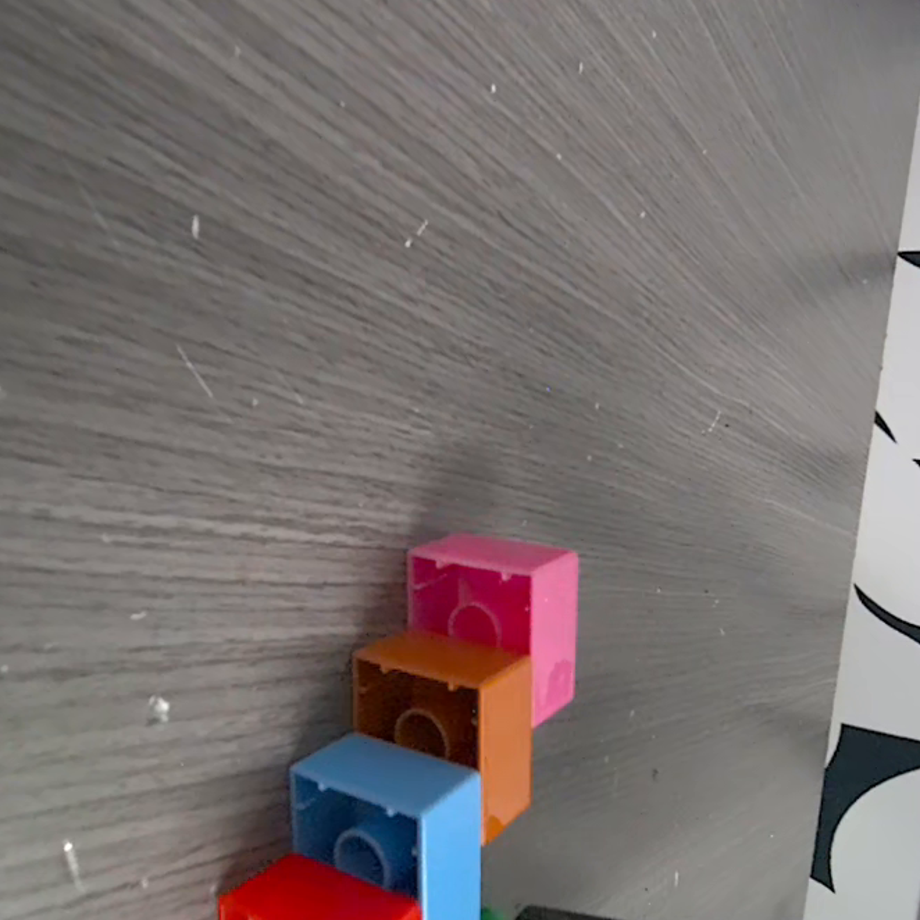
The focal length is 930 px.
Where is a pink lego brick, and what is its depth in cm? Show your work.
Location: (487, 588)
Edge pixels: (411, 627), (576, 632)
Span in the image = sqrt((576 - 411)**2 + (632 - 627)**2) = 165 px
Real span ~ 3.4 cm
Distance from the camera = focal length * real span / span in the image = 930 * 3.4 / 165 = 19.2 cm
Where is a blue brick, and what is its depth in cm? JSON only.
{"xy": [385, 809], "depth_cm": 16.2}
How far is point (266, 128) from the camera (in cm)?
15.3
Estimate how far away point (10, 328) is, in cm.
12.1
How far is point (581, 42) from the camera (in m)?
0.238
